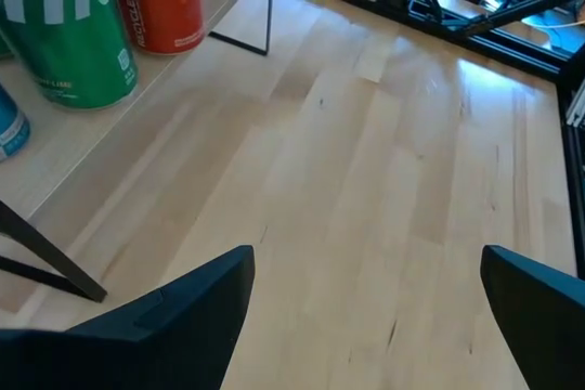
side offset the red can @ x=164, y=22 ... Left: 14 cm
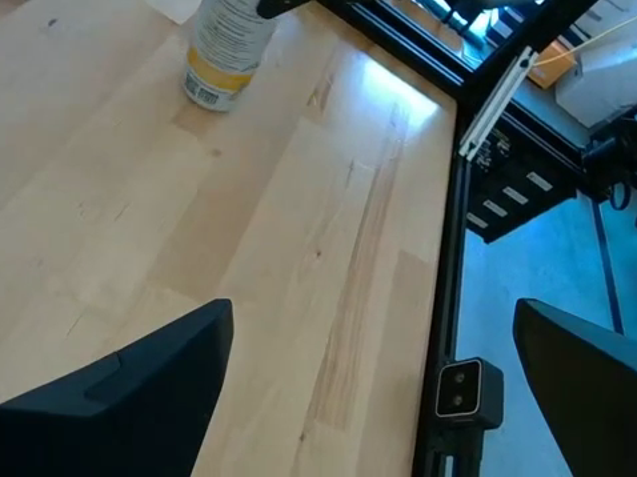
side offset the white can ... Left: 8 cm
